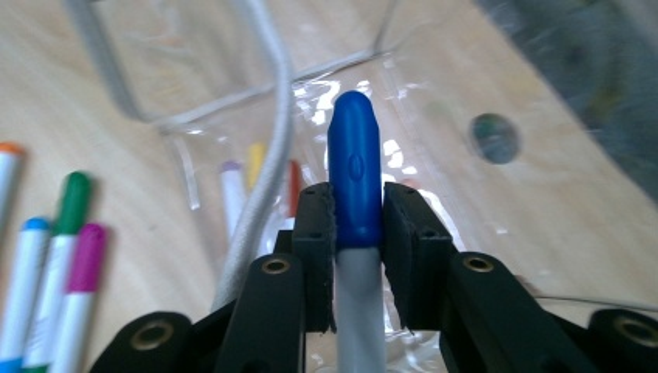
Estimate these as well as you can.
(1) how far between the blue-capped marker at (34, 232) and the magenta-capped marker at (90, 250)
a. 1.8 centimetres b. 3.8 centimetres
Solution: b
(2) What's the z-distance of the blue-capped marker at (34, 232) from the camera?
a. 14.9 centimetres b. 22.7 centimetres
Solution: b
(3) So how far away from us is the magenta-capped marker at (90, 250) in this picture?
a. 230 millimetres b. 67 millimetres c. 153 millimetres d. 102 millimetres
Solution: a
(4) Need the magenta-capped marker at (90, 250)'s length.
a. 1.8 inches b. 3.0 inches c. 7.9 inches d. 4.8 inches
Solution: a
